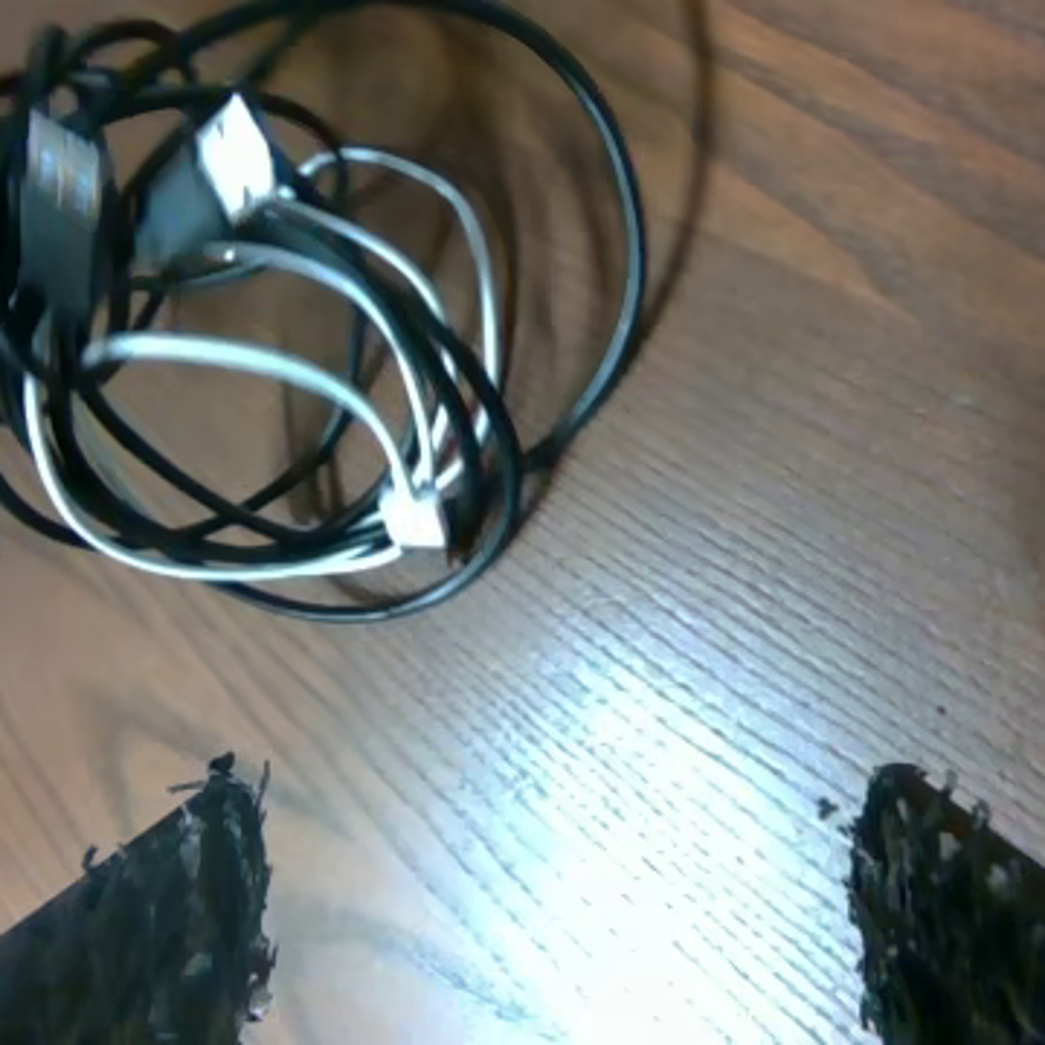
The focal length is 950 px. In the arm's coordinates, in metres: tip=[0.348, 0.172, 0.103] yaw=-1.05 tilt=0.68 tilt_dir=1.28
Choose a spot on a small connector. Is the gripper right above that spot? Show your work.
Small connector: pixel (219, 184)
Where the gripper would land: (809, 710)
Error right in the image ≈ -0.097 m
Error up in the image ≈ 0.103 m
Image right, in the arm's axes = (cos(yaw), sin(yaw)) = (cos(-1.05), sin(-1.05)) = (0.498, -0.867)
Image up, in the arm's axes = (-sin(yaw), cos(yaw)) = (0.867, 0.498)
Move = error right * image right + error up * image up = -0.097 * (0.498, -0.867) + 0.103 * (0.867, 0.498) = (0.041, 0.135) m
Target = tip + move = (0.348, 0.172) + (0.041, 0.135) = (0.389, 0.307) m
Distance to move = sqrt(0.041^2 + 0.135^2) = 0.141 m
Lined up (within 0.02 m)? 0.141 >= 0.02, so no
